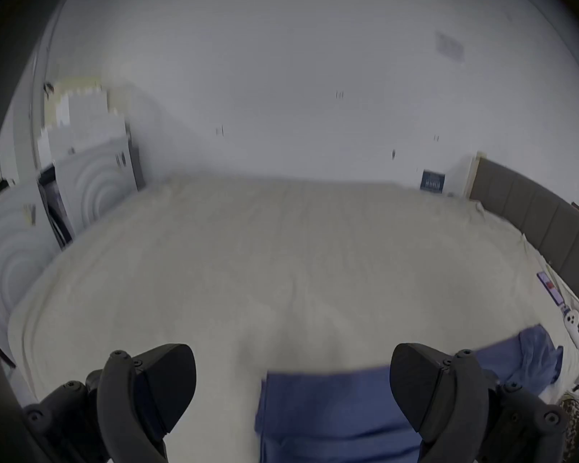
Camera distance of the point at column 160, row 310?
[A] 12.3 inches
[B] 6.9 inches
A
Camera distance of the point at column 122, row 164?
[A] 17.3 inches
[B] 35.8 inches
B
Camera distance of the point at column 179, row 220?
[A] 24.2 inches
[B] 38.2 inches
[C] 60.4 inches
A
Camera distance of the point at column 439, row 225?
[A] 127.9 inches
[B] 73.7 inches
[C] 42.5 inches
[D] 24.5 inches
D
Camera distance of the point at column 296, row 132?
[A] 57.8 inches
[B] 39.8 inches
B
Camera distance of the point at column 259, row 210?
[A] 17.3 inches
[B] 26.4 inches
B
